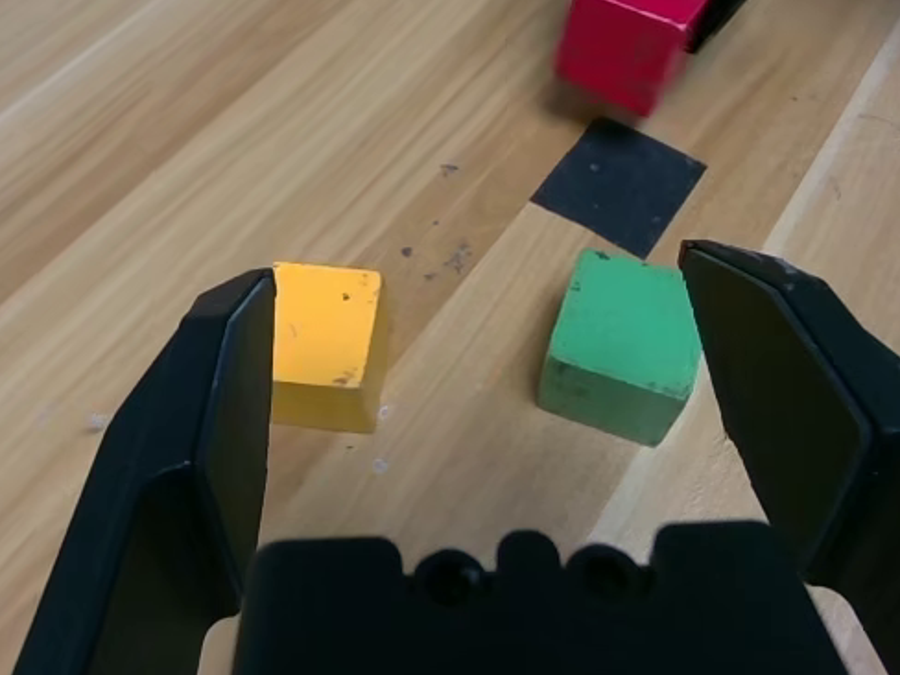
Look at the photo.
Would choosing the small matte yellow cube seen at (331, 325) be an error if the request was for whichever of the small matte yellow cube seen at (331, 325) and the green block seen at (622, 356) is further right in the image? yes
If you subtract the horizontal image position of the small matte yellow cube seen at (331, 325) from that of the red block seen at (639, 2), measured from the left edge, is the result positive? yes
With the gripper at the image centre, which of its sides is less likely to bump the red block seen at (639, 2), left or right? left
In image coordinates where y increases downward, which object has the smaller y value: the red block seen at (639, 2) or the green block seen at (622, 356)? the red block
